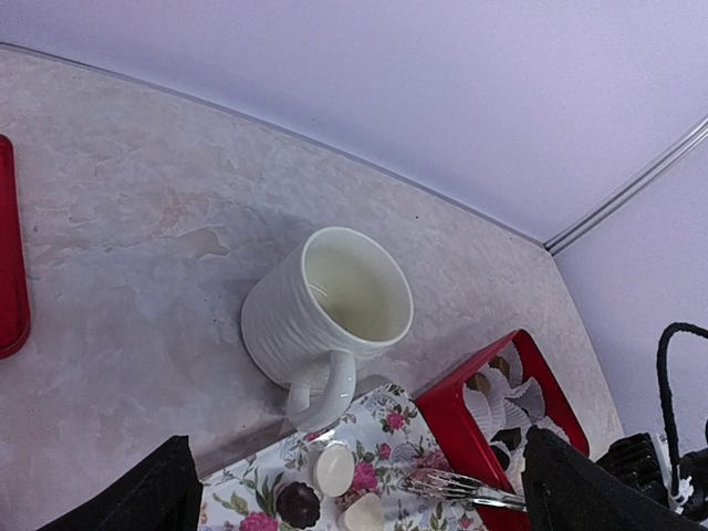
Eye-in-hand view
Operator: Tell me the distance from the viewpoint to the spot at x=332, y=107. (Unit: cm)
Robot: 47.4
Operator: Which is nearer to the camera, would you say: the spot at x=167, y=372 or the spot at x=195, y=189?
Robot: spot at x=167, y=372
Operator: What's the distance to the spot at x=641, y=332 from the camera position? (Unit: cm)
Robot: 68.8
